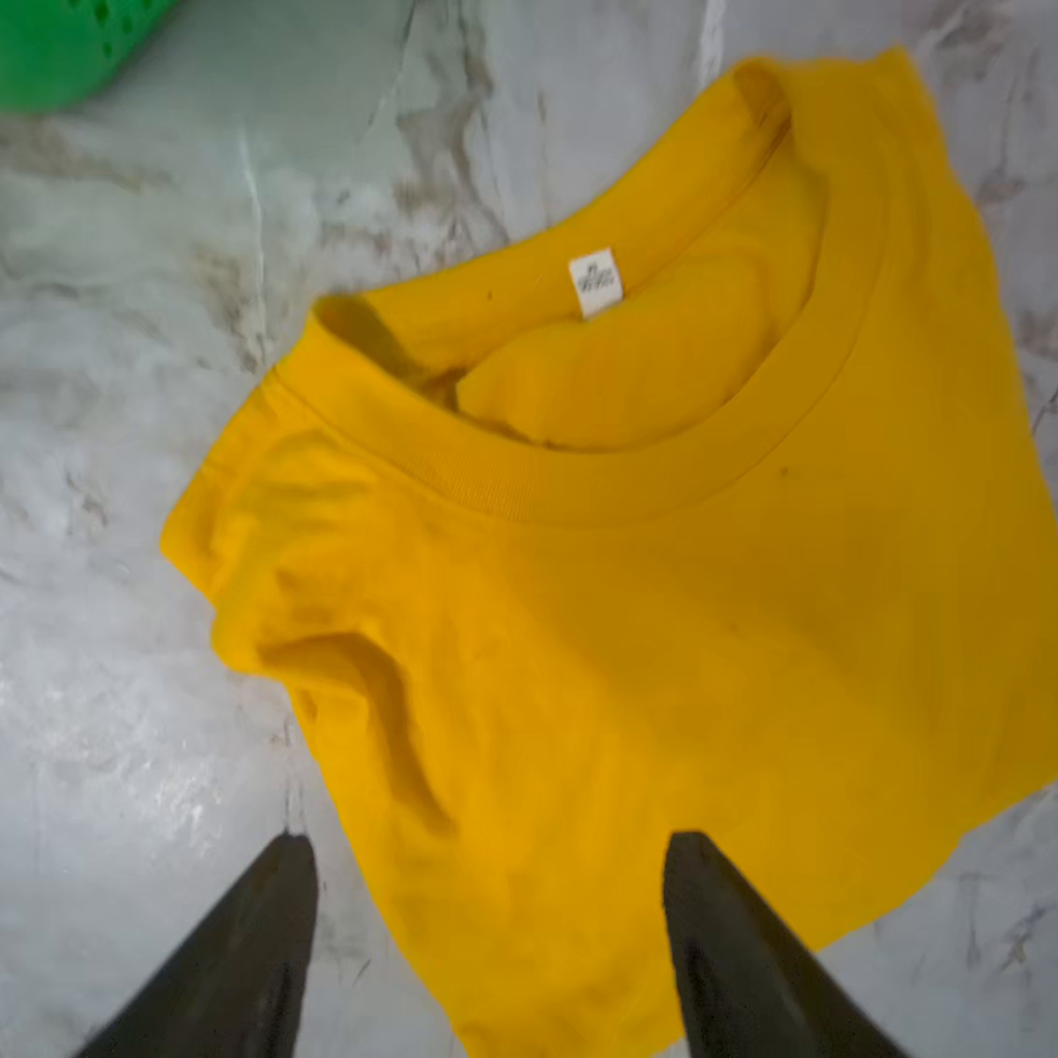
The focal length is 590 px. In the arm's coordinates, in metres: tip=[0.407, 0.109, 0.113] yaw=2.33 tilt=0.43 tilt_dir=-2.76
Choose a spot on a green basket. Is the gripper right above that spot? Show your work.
Green basket: at (3, 53)
Spot straight below the gripper: (451, 690)
Error right in the picture ~ -0.093 m
Error up in the picture ~ 0.136 m
Picture right, in the arm's axes = (cos(yaw), sin(yaw)) = (cos(2.33), sin(2.33)) = (-0.688, 0.725)
Picture up, in the arm's axes = (-sin(yaw), cos(yaw)) = (-0.725, -0.688)
Move = error right * picture right + error up * picture up = -0.093 * (-0.688, 0.725) + 0.136 * (-0.725, -0.688) = (-0.035, -0.161) m
Target = tip + move = (0.407, 0.109) + (-0.035, -0.161) = (0.372, -0.052) m
Length of the move = sqrt((-0.035)**2 + (-0.161)**2) = 0.165 m
Lined up (within 0.02 m)? 0.165 >= 0.02, so no
